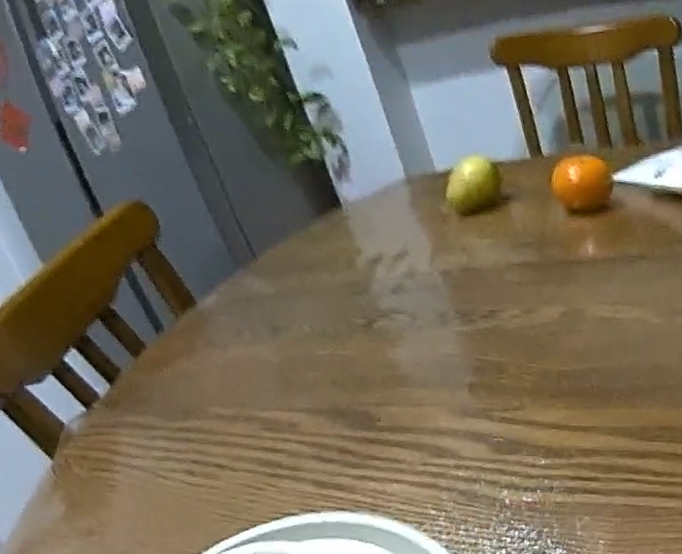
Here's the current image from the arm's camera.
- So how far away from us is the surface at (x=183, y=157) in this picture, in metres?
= 1.34
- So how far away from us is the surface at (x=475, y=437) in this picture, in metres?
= 0.31
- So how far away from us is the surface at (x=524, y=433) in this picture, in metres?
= 0.30
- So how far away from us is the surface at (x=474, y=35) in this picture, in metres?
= 1.48
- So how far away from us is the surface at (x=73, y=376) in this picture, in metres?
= 0.65
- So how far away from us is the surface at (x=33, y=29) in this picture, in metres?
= 1.34
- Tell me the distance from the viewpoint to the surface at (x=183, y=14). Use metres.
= 1.34
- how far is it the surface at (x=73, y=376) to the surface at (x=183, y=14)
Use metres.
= 1.02
